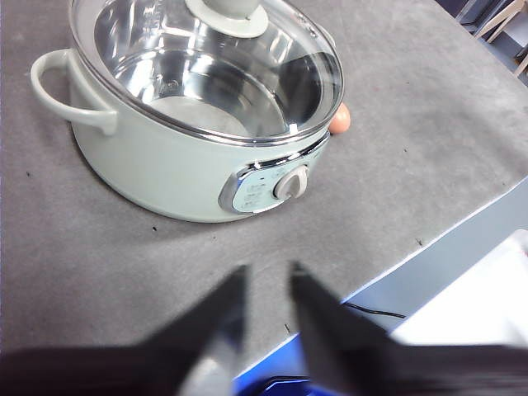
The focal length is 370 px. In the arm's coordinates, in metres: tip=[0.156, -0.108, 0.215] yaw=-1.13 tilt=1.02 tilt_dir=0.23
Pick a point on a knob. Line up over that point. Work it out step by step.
Knob: at (290, 186)
Spot straight below the gripper: (186, 386)
Offset right in the picture ≈ 0.062 m
Offset up in the picture ≈ 0.151 m
Picture right, in the arm's axes = (cos(yaw), sin(yaw)) = (cos(-1.13), sin(-1.13)) = (0.427, -0.904)
Picture up, in the arm's axes = (-sin(yaw), cos(yaw)) = (0.904, 0.427)
Move = offset right * picture right + offset up * picture up = 0.062 * (0.427, -0.904) + 0.151 * (0.904, 0.427) = (0.163, 0.008) m
Target = tip + move = (0.156, -0.108) + (0.163, 0.008) = (0.319, -0.100) m
Distance to move = sqrt(0.163^2 + 0.008^2) = 0.163 m
Already lined up (within 0.02 m)? 0.163 >= 0.02, so no
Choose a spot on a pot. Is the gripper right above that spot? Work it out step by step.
Pot: at (204, 101)
Spot straight below the gripper: (186, 386)
Offset right in the picture ≈ -0.020 m (measured parallel to the ground, though from here the point appears right of the landing spot)
Offset up in the picture ≈ 0.311 m
Picture right, in the arm's axes = (cos(yaw), sin(yaw)) = (cos(-1.13), sin(-1.13)) = (0.427, -0.904)
Picture up, in the arm's axes = (-sin(yaw), cos(yaw)) = (0.904, 0.427)
Move = offset right * picture right + offset up * picture up = -0.020 * (0.427, -0.904) + 0.311 * (0.904, 0.427) = (0.273, 0.151) m
Target = tip + move = (0.156, -0.108) + (0.273, 0.151) = (0.429, 0.043) m
Distance to move = sqrt(0.273^2 + 0.151^2) = 0.312 m
Lined up (within 0.02 m)? 0.312 >= 0.02, so no
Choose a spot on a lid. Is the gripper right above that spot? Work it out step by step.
Lid: at (250, 82)
Spot straight below the gripper: (186, 386)
Offset right in the picture ≈ 0.028 m
Offset up in the picture ≈ 0.312 m
Picture right, in the arm's axes = (cos(yaw), sin(yaw)) = (cos(-1.13), sin(-1.13)) = (0.427, -0.904)
Picture up, in the arm's axes = (-sin(yaw), cos(yaw)) = (0.904, 0.427)
Move = offset right * picture right + offset up * picture up = 0.028 * (0.427, -0.904) + 0.312 * (0.904, 0.427) = (0.294, 0.108) m
Target = tip + move = (0.156, -0.108) + (0.294, 0.108) = (0.450, 0.000) m
Distance to move = sqrt(0.294^2 + 0.108^2) = 0.313 m
Lined up (within 0.02 m)? 0.313 >= 0.02, so no
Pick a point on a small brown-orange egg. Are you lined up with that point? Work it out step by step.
Small brown-orange egg: at (340, 124)
Spot straight below the gripper: (186, 386)
Offset right in the picture ≈ 0.170 m
Offset up in the picture ≈ 0.338 m
Picture right, in the arm's axes = (cos(yaw), sin(yaw)) = (cos(-1.13), sin(-1.13)) = (0.427, -0.904)
Picture up, in the arm's axes = (-sin(yaw), cos(yaw)) = (0.904, 0.427)
Move = offset right * picture right + offset up * picture up = 0.170 * (0.427, -0.904) + 0.338 * (0.904, 0.427) = (0.378, -0.009) m
Target = tip + move = (0.156, -0.108) + (0.378, -0.009) = (0.534, -0.117) m
Distance to move = sqrt(0.378^2 + (-0.009)^2) = 0.378 m
Lined up (within 0.02 m)? 0.378 >= 0.02, so no
